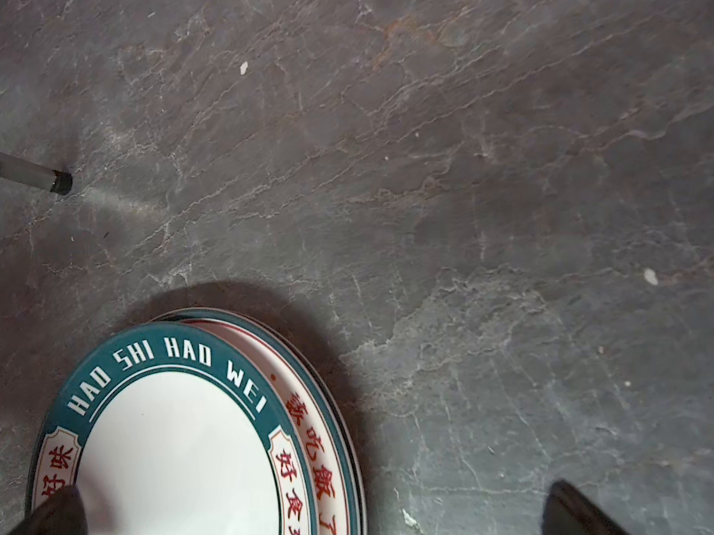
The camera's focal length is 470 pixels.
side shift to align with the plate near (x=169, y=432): 7 centimeters left
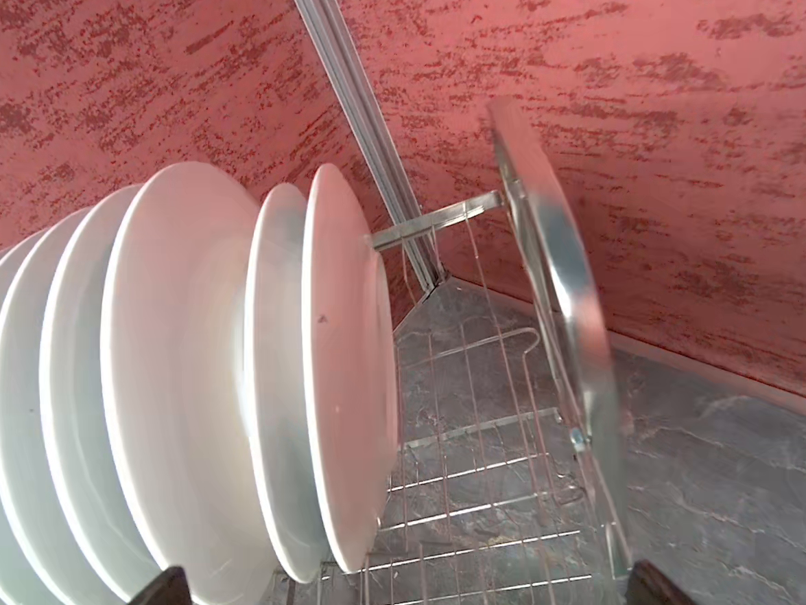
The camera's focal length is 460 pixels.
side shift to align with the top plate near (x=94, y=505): 10 centimeters left
